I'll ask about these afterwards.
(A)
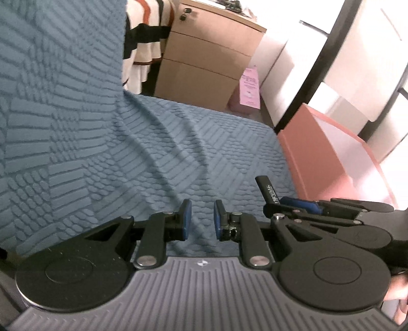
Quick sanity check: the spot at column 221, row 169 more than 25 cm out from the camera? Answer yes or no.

Yes.

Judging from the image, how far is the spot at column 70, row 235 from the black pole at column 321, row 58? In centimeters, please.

About 54.1 cm.

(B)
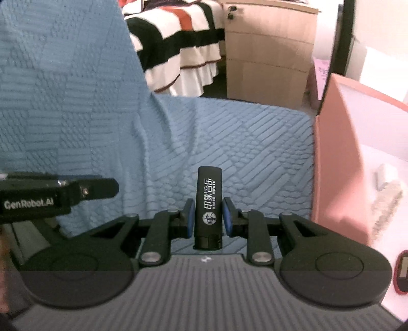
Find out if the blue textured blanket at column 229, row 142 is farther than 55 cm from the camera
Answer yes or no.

No.

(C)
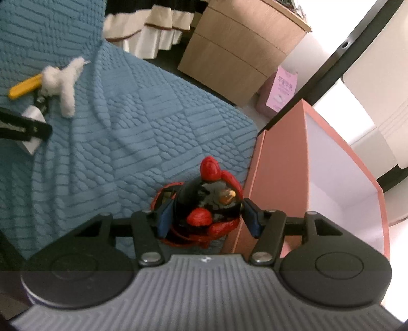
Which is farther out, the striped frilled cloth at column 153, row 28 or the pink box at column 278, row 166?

The striped frilled cloth.

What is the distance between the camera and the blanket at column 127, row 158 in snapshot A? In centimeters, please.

About 27.3 cm.

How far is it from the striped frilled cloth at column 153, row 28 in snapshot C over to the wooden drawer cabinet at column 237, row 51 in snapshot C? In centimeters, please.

About 39.7 cm.

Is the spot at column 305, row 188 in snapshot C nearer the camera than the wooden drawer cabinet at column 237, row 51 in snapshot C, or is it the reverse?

The spot at column 305, row 188 in snapshot C.

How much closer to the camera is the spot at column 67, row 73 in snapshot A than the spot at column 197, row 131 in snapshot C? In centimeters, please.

12.9 cm.

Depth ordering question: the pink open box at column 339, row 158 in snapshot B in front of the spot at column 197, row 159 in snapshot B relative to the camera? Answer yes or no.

Yes.

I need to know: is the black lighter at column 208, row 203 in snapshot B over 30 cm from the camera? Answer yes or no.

No.

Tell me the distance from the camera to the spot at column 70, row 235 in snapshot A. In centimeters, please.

About 16.5 cm.

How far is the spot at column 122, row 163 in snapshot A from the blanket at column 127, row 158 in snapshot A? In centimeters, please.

About 1.3 cm.

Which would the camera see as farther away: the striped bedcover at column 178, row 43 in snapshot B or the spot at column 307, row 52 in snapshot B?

The spot at column 307, row 52 in snapshot B.

